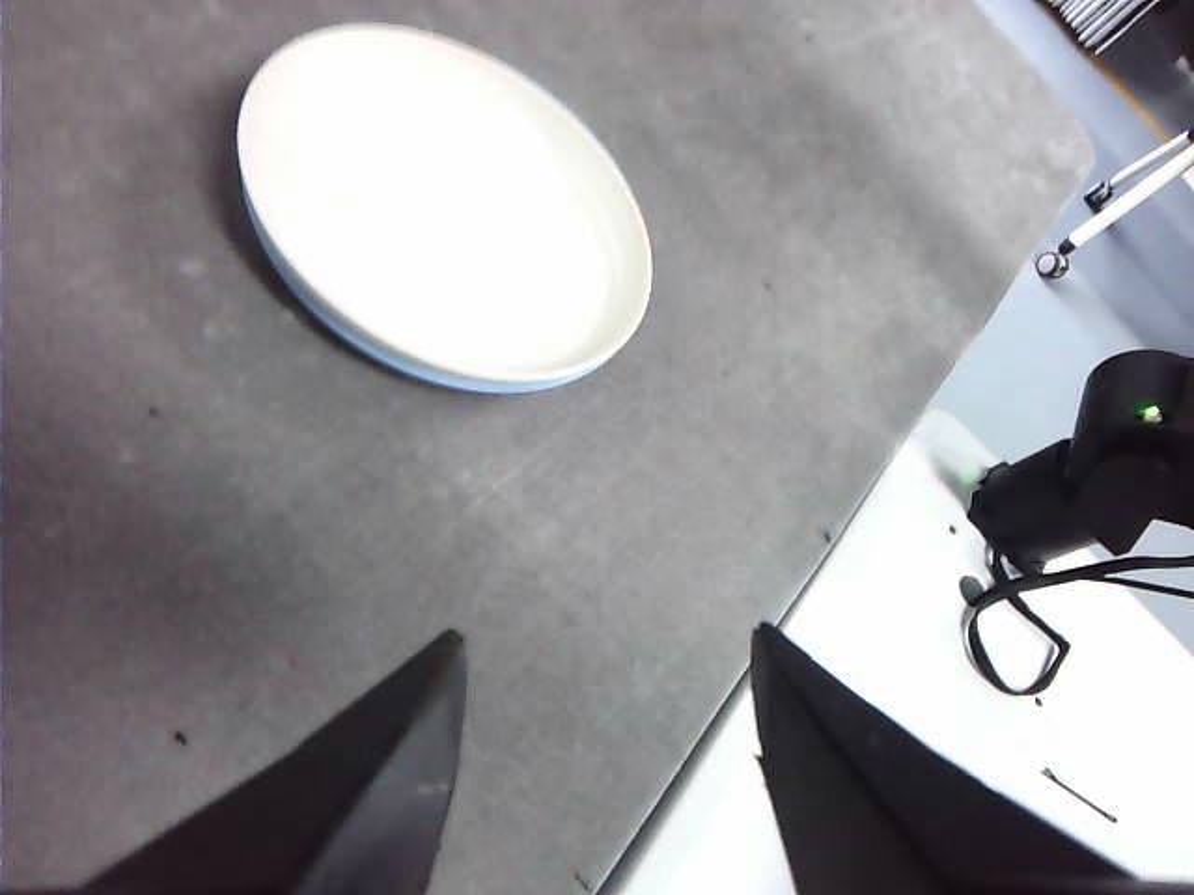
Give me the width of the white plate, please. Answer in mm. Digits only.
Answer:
205
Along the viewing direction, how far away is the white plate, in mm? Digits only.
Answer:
431
